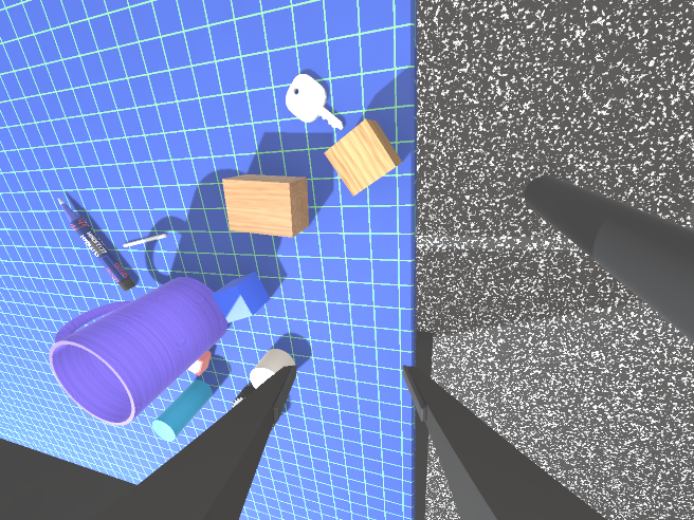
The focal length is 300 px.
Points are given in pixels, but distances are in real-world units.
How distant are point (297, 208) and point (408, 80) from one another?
11.3 centimetres

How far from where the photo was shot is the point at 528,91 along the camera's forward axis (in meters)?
0.698

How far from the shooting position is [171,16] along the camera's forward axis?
0.211m

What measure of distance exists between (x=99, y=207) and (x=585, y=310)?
110.7cm

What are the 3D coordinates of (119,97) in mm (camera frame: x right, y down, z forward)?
(-195, -139, 249)

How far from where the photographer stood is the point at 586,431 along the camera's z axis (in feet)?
3.297

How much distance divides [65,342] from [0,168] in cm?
26.6

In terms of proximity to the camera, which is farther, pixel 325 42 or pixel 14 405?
pixel 14 405

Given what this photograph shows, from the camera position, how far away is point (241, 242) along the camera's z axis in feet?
0.890

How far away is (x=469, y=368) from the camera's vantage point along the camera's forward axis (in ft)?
3.412

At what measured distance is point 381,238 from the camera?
231mm

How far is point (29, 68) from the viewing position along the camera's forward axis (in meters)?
0.264

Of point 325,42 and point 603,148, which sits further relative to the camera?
point 603,148

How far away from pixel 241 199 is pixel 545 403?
1204mm

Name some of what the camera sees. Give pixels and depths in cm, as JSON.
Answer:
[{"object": "cylinder", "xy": [270, 366], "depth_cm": 28.8}, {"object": "key", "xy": [309, 100], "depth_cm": 20.4}, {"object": "block", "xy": [241, 297], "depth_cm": 25.6}, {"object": "mug", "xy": [135, 348], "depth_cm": 22.8}]

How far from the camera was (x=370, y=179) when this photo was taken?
0.601ft

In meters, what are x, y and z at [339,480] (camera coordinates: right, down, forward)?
(-0.010, 0.266, 0.367)
